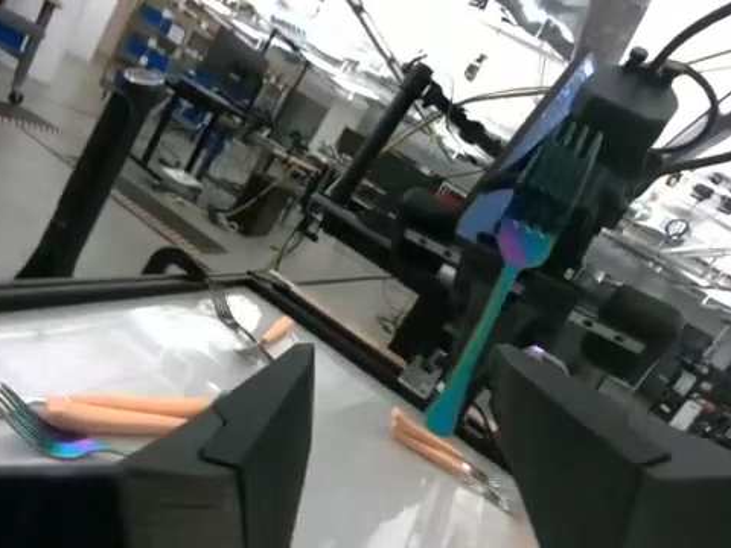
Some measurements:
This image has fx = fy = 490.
Point (x=500, y=32) farther than point (x=116, y=303) by?
4.066 m

Distance from camera to point (x=130, y=440): does it exceed 0.7 m? (Y/N)
N

how far between the handle at (x=460, y=387) and point (x=364, y=486)
0.244 m

What is the distance between the camera and point (x=364, y=486)?
0.460 m

